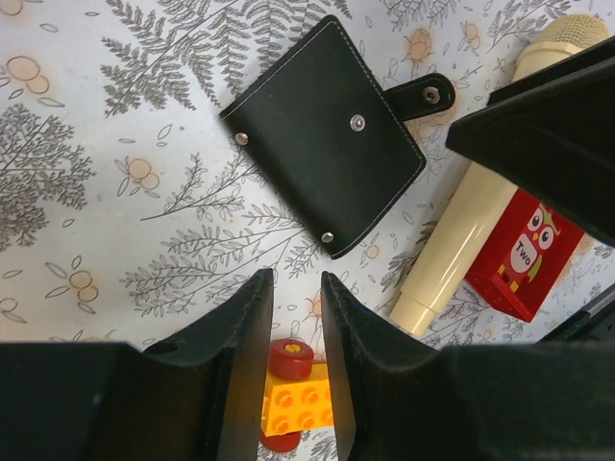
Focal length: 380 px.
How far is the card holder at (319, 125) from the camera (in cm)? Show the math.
Real span ~ 10.3 cm
Edges: (285, 55), (407, 188)
Apparent span = sqrt((407 - 285)**2 + (188 - 55)**2) = 180 px
Distance = focal length * real span / apparent span = 380 * 10.3 / 180 = 21.7 cm
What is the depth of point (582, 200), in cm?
13.9
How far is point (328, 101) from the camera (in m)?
0.198
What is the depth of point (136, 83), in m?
0.175
